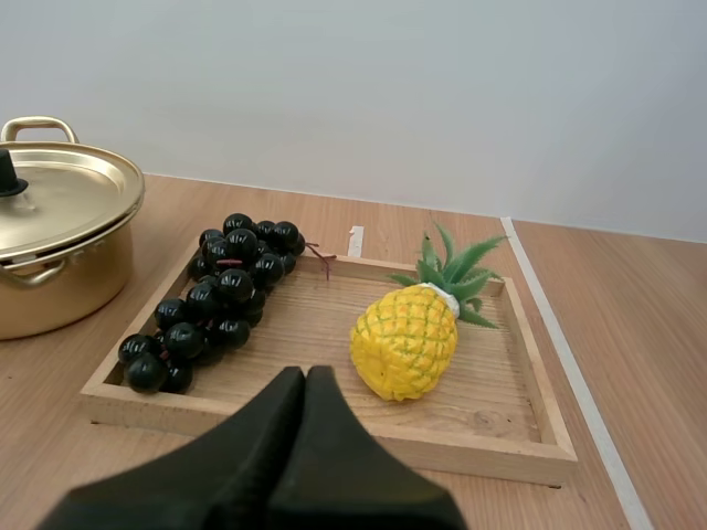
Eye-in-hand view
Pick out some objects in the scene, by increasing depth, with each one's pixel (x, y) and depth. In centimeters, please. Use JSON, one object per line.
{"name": "yellow toy pineapple", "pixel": [403, 342], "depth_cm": 22.4}
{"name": "wooden tray", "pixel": [495, 412], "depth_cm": 25.8}
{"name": "gold metal pot", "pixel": [66, 210], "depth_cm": 27.5}

